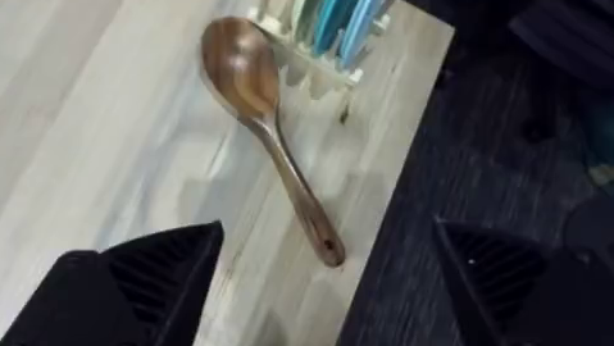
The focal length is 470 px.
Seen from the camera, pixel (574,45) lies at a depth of 116.6 centimetres.
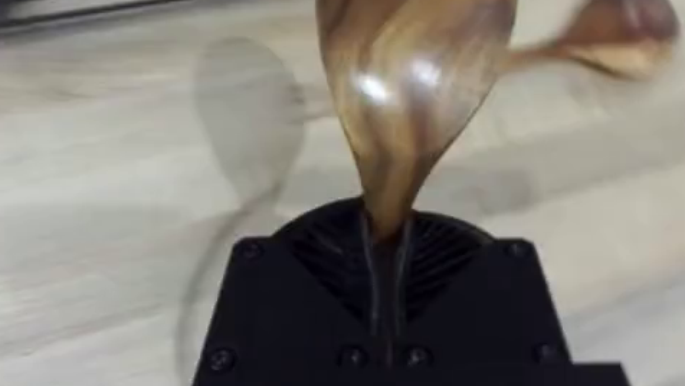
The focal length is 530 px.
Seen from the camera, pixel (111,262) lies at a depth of 32.3 centimetres.
